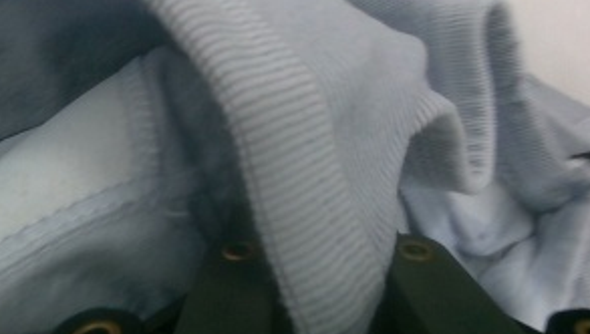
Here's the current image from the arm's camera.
[request] Compute the depth of the spot at pixel (246, 25) in camera coordinates. Spell it out.
[reply] Seven centimetres
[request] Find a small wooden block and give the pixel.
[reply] Small wooden block not visible
[request] Need depth of the spot at pixel (87, 155) from the camera. Spell it out.
[reply] Eight centimetres
[request] Where in the image can you see a ribbed hem?
[reply] (286, 115)
